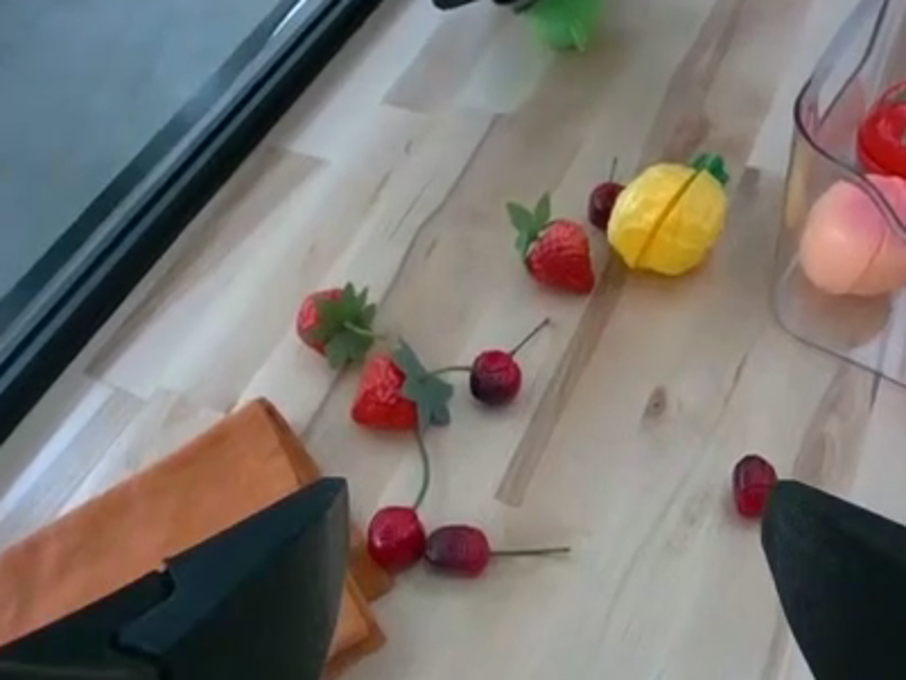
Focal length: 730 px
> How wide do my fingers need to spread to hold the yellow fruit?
5.2cm
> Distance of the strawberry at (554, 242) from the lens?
34.2cm
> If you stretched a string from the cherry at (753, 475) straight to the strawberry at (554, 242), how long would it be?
13.8cm
